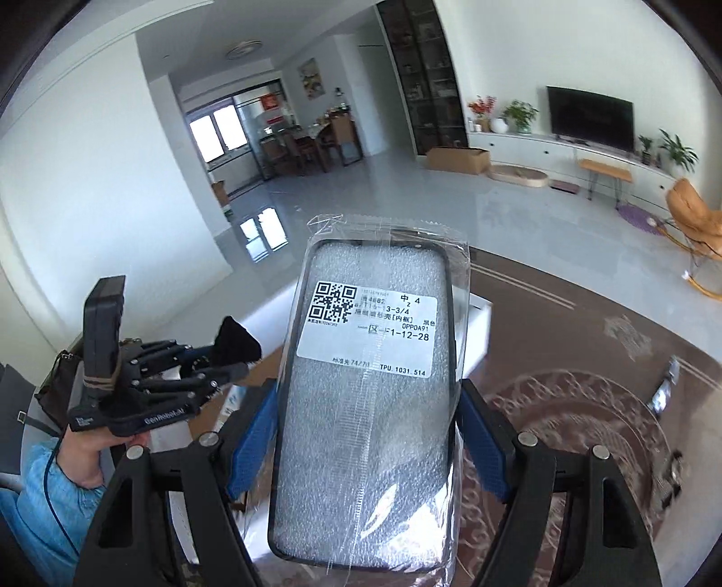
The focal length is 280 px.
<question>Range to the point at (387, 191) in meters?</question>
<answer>The depth is 2.59 metres.</answer>
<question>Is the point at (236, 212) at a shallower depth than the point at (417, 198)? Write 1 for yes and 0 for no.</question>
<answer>0</answer>
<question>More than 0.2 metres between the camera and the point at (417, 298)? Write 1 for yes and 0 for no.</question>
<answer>0</answer>
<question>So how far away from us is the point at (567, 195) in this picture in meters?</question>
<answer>1.77 metres, roughly.</answer>
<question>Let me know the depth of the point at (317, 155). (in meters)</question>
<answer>Estimated at 3.80 metres.</answer>
